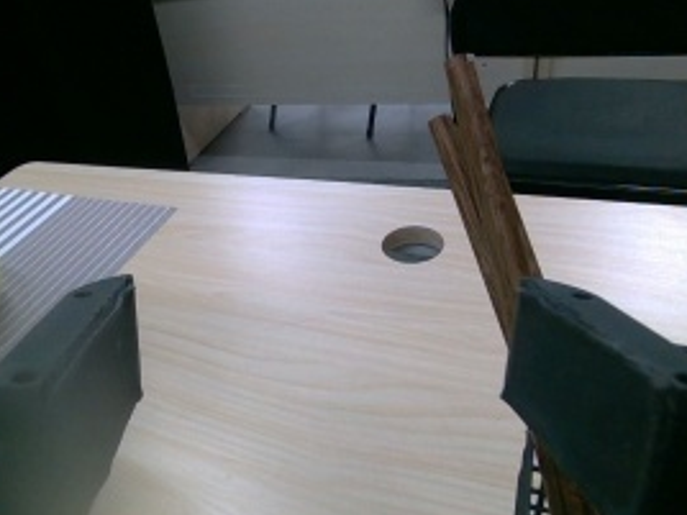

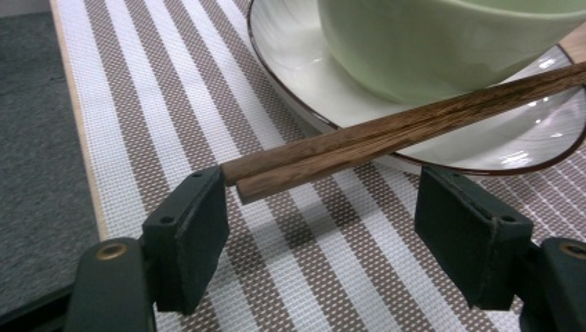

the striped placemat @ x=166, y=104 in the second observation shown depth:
15.1 centimetres
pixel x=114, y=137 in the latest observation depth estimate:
13.6 centimetres
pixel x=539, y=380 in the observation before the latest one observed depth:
9.1 centimetres
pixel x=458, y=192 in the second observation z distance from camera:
8.0 centimetres
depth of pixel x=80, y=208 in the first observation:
58.3 centimetres
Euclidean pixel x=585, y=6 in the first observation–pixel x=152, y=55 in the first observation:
105.2 centimetres
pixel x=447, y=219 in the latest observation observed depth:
8.2 centimetres
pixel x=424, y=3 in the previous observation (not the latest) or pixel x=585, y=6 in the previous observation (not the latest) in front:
Pixel x=585, y=6 in the previous observation (not the latest)
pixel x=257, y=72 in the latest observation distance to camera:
17.4 centimetres
